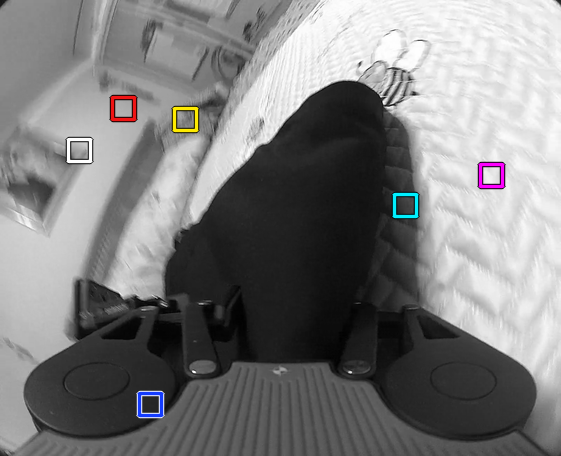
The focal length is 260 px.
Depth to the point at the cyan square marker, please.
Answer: 0.5 ft
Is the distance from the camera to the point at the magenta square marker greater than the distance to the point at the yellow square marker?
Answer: no
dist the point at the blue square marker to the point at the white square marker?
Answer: 7.5 ft
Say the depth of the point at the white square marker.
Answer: 5.1 ft
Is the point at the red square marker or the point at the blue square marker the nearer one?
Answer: the point at the blue square marker
